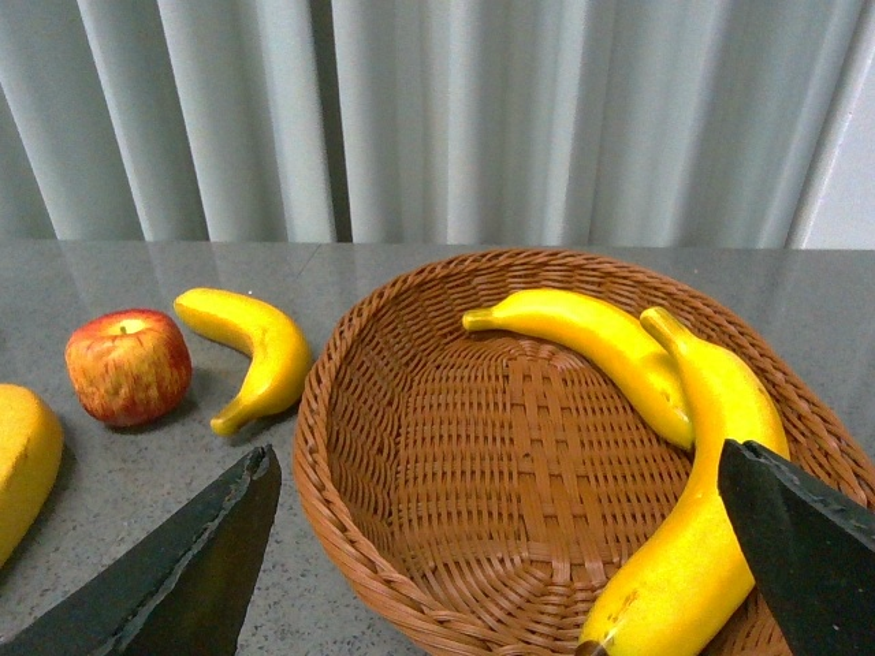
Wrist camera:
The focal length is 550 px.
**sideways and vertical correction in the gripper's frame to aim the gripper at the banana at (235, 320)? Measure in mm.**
159 millimeters left / 122 millimeters down.

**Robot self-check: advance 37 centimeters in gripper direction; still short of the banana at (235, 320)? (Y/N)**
N.

